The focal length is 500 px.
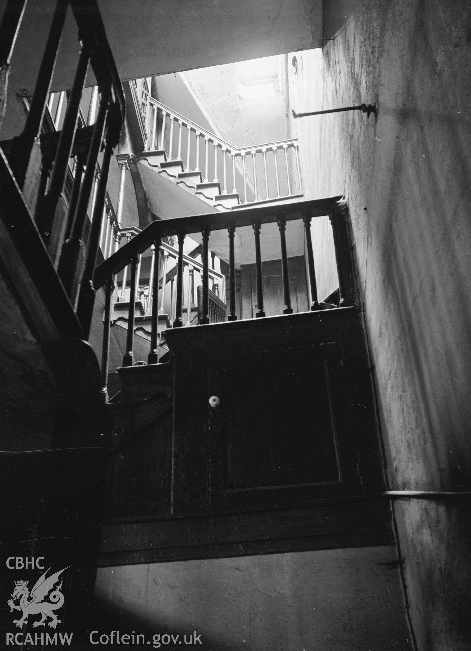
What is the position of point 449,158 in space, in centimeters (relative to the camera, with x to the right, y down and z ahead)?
(49, -38, 115)

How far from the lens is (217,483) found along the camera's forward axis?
2.20 meters

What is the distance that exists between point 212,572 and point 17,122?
357cm

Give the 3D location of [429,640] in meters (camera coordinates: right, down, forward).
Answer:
(0.59, 0.95, 1.52)

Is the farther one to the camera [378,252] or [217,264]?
[217,264]

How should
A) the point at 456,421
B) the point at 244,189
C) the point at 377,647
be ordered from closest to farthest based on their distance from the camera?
1. the point at 456,421
2. the point at 377,647
3. the point at 244,189

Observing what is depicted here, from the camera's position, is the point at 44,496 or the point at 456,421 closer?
the point at 456,421

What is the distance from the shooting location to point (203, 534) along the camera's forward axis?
6.88 feet

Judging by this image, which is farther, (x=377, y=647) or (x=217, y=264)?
(x=217, y=264)

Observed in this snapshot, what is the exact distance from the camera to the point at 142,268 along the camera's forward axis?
25.3 ft

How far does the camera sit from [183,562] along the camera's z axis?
6.75 ft

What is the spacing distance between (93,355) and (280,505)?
99cm

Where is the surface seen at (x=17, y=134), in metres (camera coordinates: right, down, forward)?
(-1.80, -1.57, 4.13)

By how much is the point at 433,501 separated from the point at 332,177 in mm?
2598

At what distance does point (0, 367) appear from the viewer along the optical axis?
5.85 ft

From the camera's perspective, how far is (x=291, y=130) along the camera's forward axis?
27.6ft

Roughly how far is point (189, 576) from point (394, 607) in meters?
0.79

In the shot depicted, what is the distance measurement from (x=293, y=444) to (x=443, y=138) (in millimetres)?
1450

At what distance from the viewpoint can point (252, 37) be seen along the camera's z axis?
3.55 metres

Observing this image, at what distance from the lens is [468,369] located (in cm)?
111

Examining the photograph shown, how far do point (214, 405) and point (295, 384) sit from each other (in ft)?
1.31

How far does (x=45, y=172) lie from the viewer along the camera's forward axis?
217 cm

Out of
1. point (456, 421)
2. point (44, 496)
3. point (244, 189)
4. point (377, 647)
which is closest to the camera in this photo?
point (456, 421)
